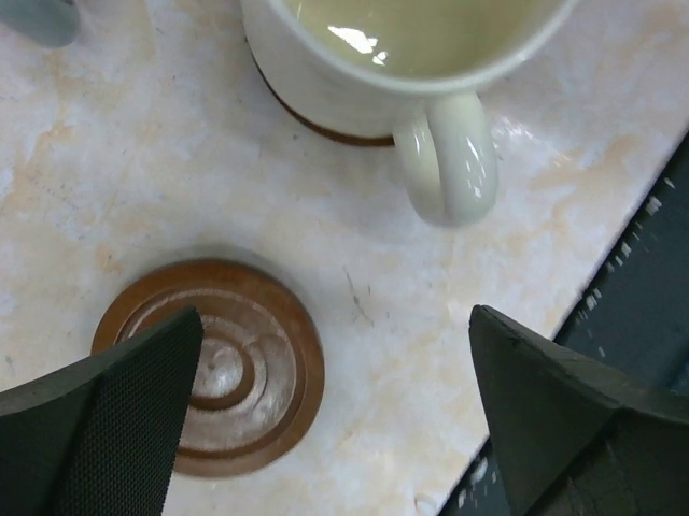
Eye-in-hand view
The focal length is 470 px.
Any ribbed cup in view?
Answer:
No.
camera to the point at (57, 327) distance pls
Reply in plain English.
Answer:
Approximately 219 millimetres.
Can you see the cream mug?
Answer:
Yes.
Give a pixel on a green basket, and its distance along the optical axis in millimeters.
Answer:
This photo doesn't show any green basket.
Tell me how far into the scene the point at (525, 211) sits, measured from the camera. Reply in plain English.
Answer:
Close to 219 millimetres.
